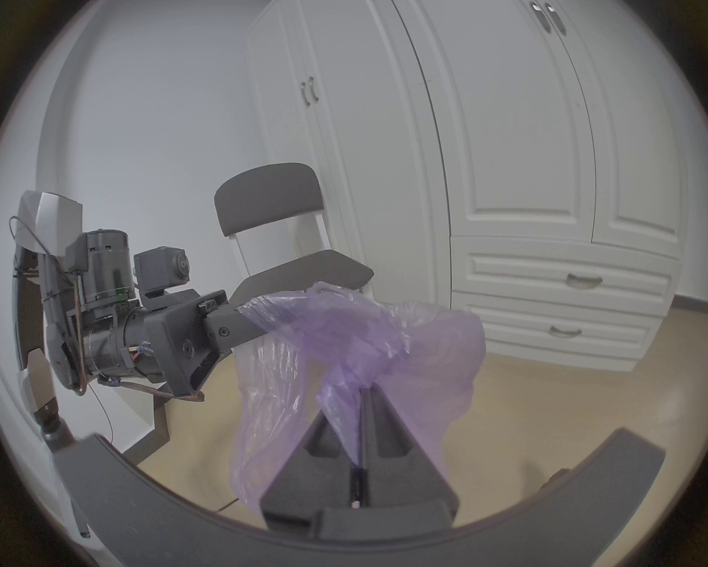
At what distance from the camera does point (x=200, y=281) appear?
=> 82.6 centimetres
Find the real distance, not the image one, between point (x=235, y=286) and point (x=503, y=243).
=> 120.4 centimetres
Range to point (x=399, y=202)?
=> 56.4 centimetres
Camera-wise, point (x=465, y=225) or point (x=276, y=228), which is closer?
=> point (x=465, y=225)
Say the depth of point (x=235, y=286).
=> 97.2 centimetres
Let me check the distance from point (x=200, y=281) to point (x=491, y=264).
=> 123.6 centimetres
